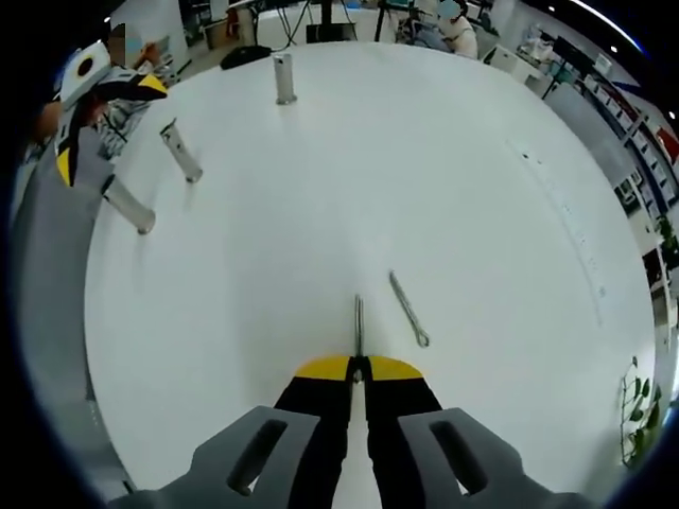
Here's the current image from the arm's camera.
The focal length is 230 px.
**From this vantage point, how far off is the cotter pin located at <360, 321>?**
Looking through the camera, the cotter pin located at <360, 321> is about 0.130m away.

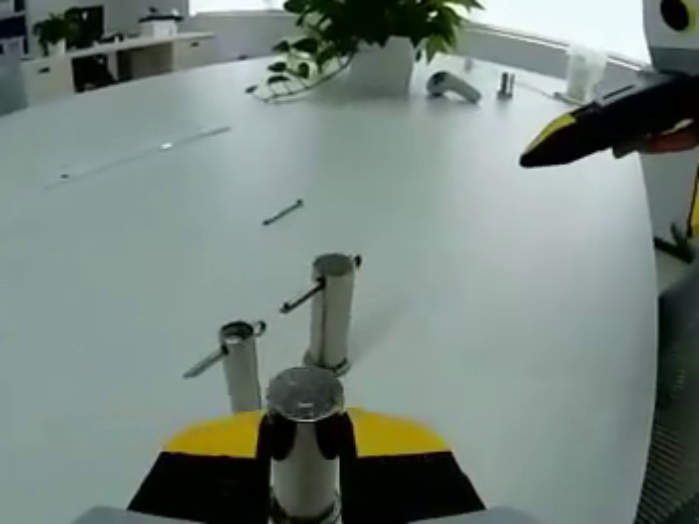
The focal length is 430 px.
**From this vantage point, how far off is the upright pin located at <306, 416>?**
Looking through the camera, the upright pin located at <306, 416> is about 0.097m away.

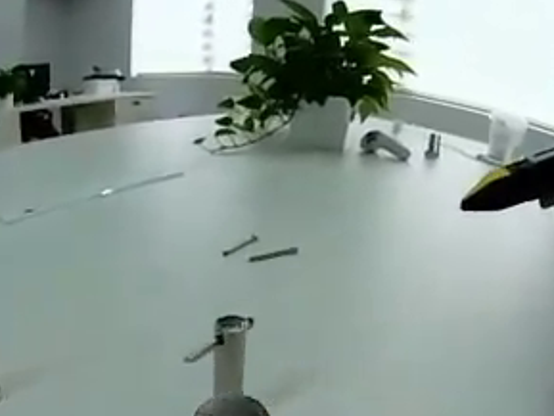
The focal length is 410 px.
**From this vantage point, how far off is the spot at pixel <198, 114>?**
Looking through the camera, the spot at pixel <198, 114> is about 3.512m away.

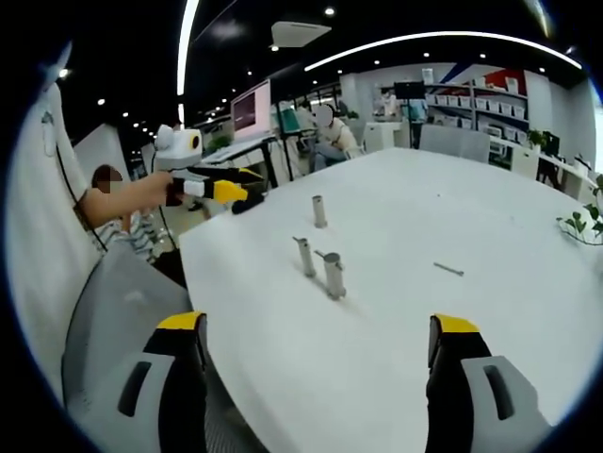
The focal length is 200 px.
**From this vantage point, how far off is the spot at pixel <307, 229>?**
Looking through the camera, the spot at pixel <307, 229> is about 0.414m away.

